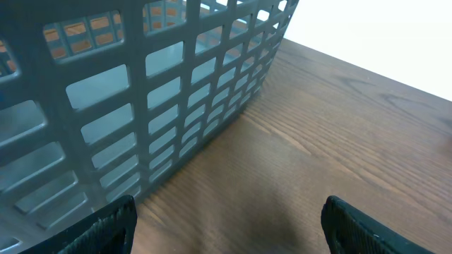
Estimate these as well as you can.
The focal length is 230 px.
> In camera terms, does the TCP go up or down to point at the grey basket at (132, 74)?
Up.
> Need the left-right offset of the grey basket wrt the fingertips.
4.4 centimetres to the left.
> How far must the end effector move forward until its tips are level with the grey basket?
~3.6 centimetres.
